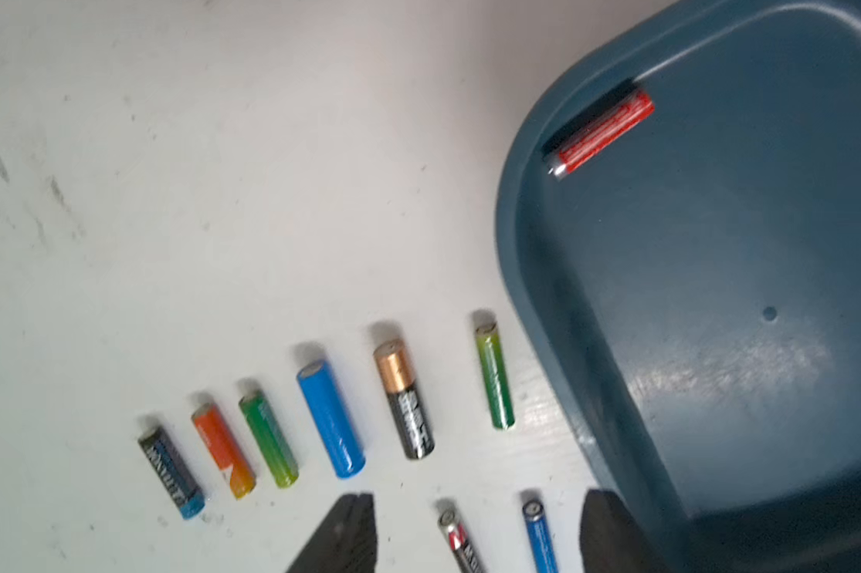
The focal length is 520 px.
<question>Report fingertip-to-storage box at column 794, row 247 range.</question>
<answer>About 6.7 in</answer>
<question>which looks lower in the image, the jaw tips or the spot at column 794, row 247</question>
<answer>The jaw tips</answer>
